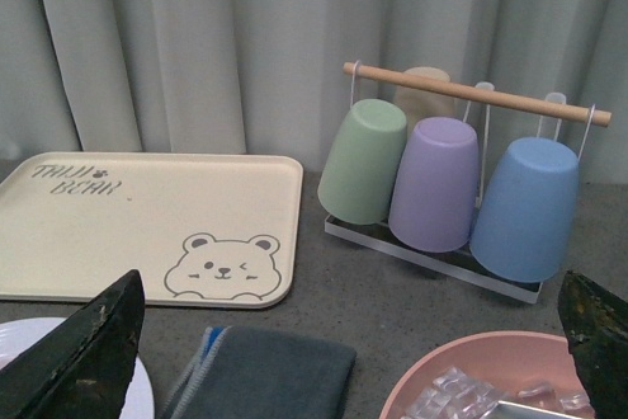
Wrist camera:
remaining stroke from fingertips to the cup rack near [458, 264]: 31 cm
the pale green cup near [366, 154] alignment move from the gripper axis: 5 cm right / 15 cm down
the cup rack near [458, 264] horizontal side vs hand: right
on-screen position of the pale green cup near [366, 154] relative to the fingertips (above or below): above
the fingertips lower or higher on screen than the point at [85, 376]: higher
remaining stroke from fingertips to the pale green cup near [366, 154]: 33 cm
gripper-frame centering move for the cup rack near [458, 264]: 15 cm right / 26 cm down
